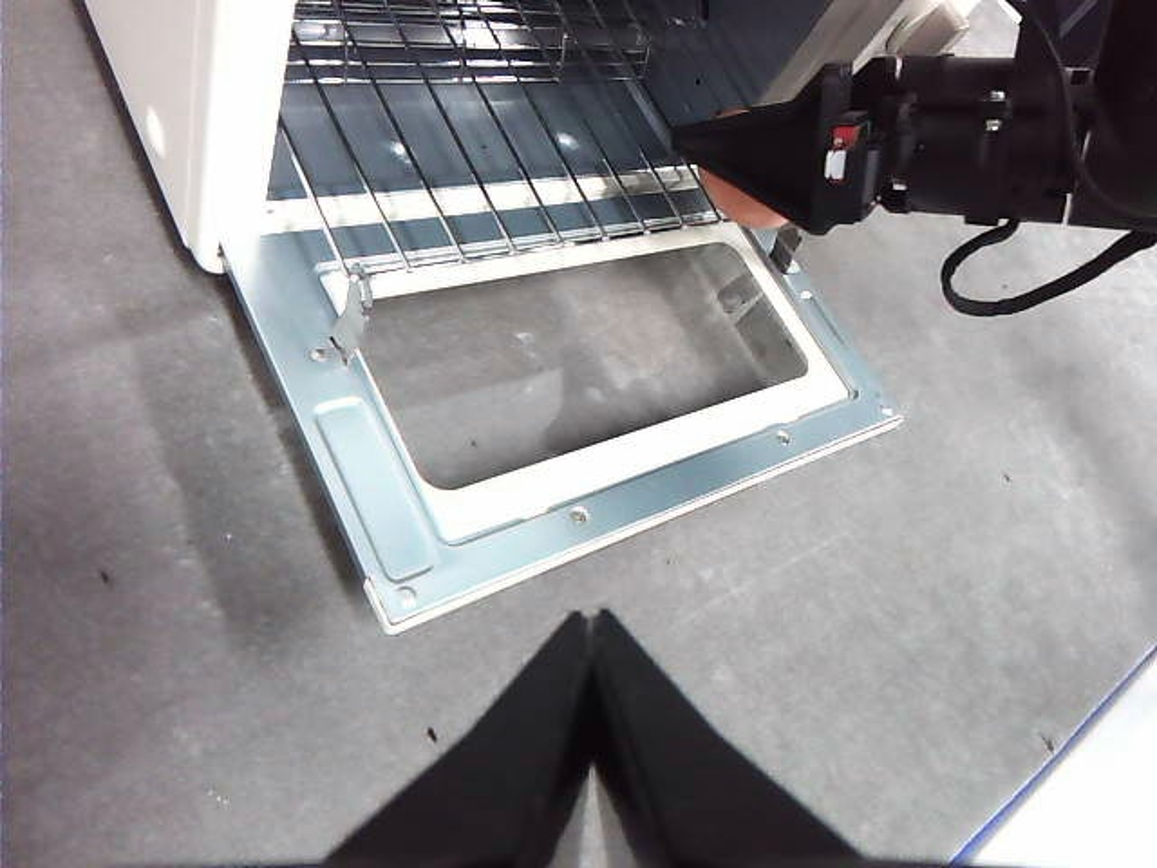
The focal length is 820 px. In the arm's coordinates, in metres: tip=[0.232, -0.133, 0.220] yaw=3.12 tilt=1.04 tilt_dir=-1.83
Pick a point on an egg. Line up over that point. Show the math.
Egg: pixel (734, 194)
Where the gripper would land: (373, 860)
Error right in the picture ~ 0.112 m
Error up in the picture ~ 0.279 m
Picture right, in the arm's axes = (cos(yaw), sin(yaw)) = (cos(3.12), sin(3.12)) = (-1.000, 0.022)
Picture up, in the arm's axes = (-sin(yaw), cos(yaw)) = (-0.022, -1.000)
Move = error right * picture right + error up * picture up = 0.112 * (-1.000, 0.022) + 0.279 * (-0.022, -1.000) = (-0.118, -0.277) m
Goal = tip + move = (0.232, -0.133) + (-0.118, -0.277) = (0.114, -0.410) m
Length of the move = sqrt((-0.118)**2 + (-0.277)**2) = 0.301 m
Lined up already (within 0.02 m)? 0.301 >= 0.02, so no
